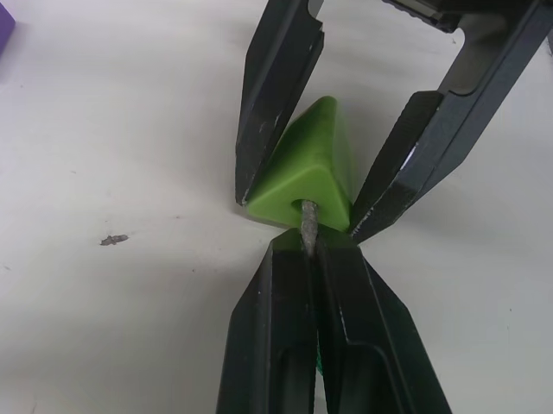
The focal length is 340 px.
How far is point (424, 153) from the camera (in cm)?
8.2
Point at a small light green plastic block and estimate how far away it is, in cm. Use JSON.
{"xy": [309, 168], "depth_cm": 8.7}
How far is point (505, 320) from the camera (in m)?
0.102
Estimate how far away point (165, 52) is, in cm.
12.7
